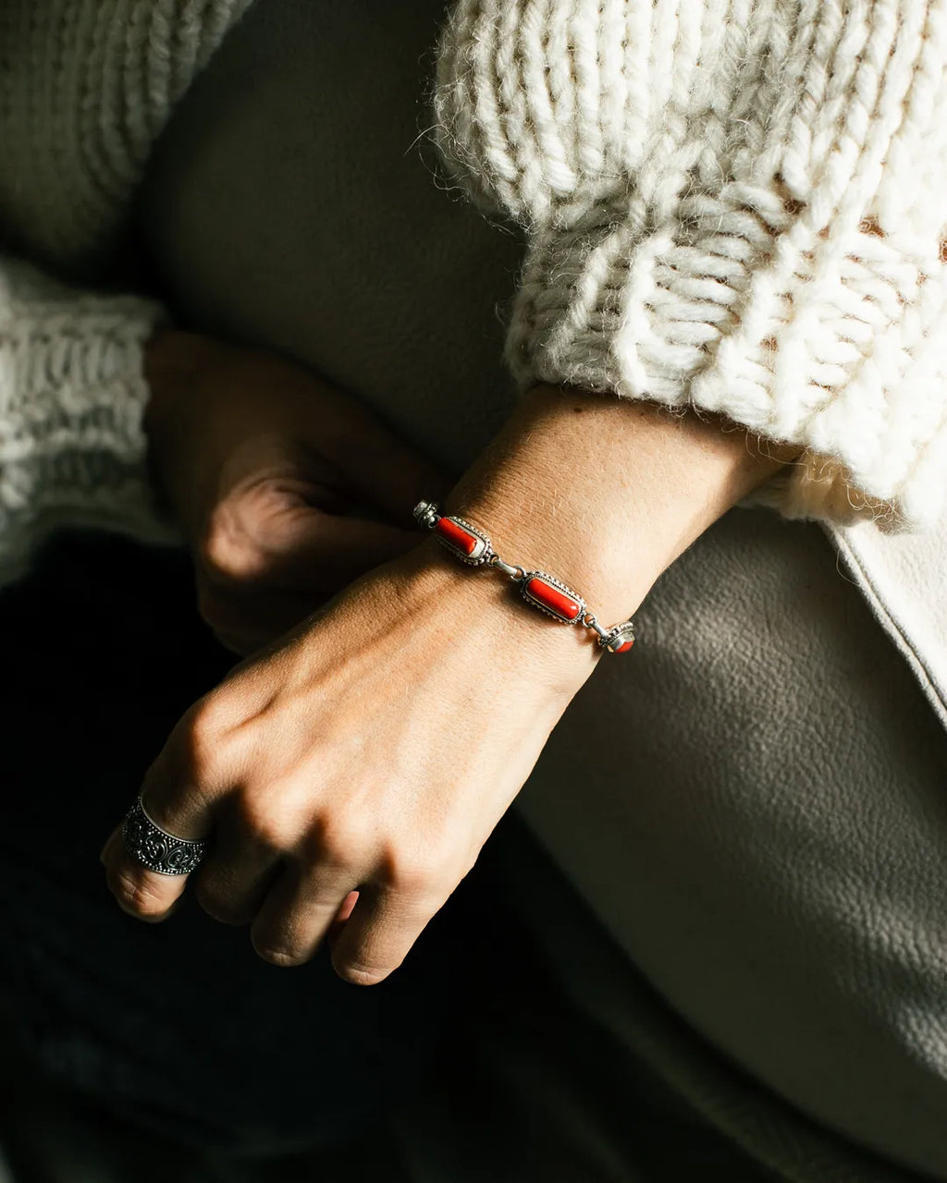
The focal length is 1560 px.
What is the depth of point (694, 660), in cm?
37.2
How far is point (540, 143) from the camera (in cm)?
33.8
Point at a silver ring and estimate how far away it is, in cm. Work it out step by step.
Pixel: (159, 845)
Edge pixels: (123, 821), (195, 869)
Apparent size = sqrt((195 - 123)^2 + (869 - 821)^2) = 87 px
Physical size: about 2.0 cm
Distance = focal length * physical size / apparent size = 1560 * 2.0 / 87 = 35.9 cm
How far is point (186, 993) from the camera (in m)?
0.470
